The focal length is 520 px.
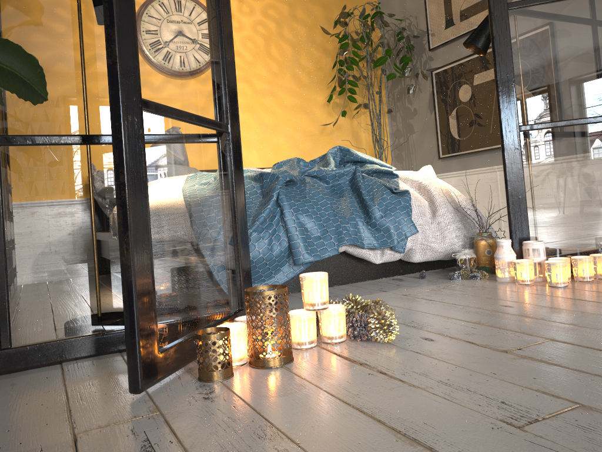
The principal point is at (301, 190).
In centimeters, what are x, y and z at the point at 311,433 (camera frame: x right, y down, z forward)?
(2, 41, 88)

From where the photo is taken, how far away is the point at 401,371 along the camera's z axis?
1.16 metres

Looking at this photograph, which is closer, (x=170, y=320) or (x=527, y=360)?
(x=527, y=360)

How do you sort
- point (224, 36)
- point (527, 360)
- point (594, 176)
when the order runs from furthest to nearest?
point (594, 176) > point (224, 36) > point (527, 360)

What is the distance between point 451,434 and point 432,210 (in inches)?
75.8

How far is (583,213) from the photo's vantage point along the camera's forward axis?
224 cm

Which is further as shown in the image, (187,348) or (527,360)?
(187,348)

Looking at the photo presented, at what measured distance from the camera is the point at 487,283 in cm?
223

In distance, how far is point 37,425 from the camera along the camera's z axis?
40.6 inches

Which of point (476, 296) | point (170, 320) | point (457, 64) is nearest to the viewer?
point (170, 320)

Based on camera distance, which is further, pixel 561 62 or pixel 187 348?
pixel 561 62

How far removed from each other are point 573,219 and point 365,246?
0.90 m

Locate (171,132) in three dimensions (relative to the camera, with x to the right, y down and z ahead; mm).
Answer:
(-336, -152, 1355)

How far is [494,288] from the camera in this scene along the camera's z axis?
2.11 metres

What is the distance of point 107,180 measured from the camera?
5.13 ft

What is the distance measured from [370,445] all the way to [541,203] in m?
1.79

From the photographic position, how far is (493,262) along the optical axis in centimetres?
246

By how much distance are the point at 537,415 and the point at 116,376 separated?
0.96 meters

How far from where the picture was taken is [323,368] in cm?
123

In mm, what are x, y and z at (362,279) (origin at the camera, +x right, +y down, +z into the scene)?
(299, 434, 2530)

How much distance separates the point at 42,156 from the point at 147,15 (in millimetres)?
530

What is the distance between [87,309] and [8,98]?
0.64 metres

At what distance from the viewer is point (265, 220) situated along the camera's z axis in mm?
2210
